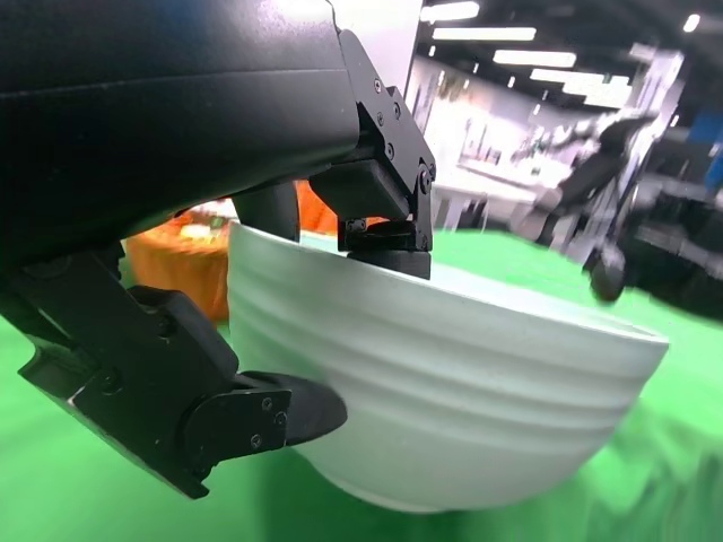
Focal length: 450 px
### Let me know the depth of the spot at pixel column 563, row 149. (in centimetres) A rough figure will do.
Depth: 242 centimetres.

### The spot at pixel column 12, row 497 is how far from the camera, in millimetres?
It's about 194 millimetres away.

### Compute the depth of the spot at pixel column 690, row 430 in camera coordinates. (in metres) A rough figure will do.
Approximately 0.38 metres.

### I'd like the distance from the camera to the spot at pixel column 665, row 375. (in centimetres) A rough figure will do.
Close to 48 centimetres.

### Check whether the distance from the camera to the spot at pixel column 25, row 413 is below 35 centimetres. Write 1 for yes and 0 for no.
1

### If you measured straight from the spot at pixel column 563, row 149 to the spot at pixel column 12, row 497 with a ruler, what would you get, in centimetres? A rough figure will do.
Just about 266 centimetres.

